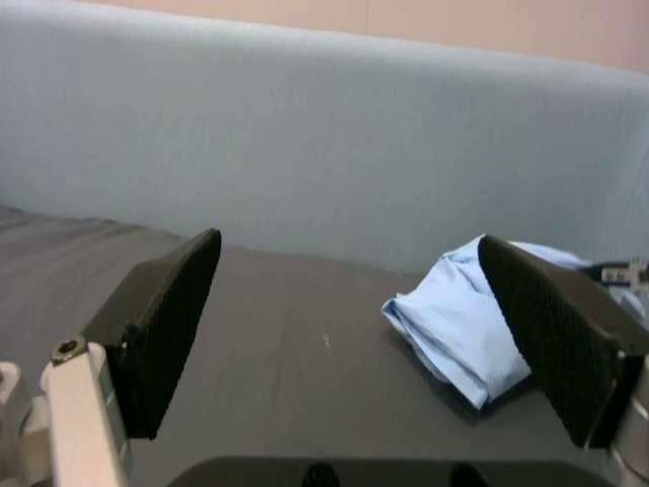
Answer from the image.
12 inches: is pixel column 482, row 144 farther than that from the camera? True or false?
True.

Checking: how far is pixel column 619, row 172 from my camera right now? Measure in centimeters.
~66.7 centimeters.

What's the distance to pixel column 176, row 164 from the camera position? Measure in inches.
~30.5 inches.

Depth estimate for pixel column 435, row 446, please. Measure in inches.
~14.3 inches.

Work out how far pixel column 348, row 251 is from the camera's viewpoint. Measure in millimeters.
~789 millimeters.

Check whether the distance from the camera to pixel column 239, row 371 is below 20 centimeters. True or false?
False.

